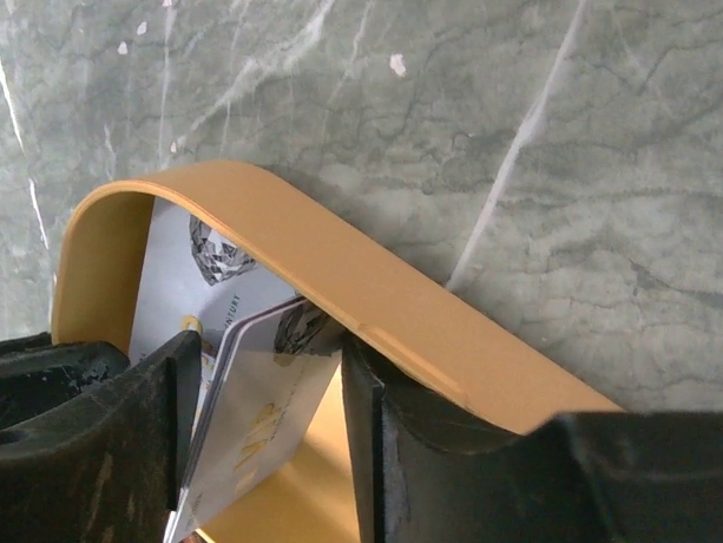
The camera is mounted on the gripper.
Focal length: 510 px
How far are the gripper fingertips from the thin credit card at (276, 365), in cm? 2.3 centimeters away.
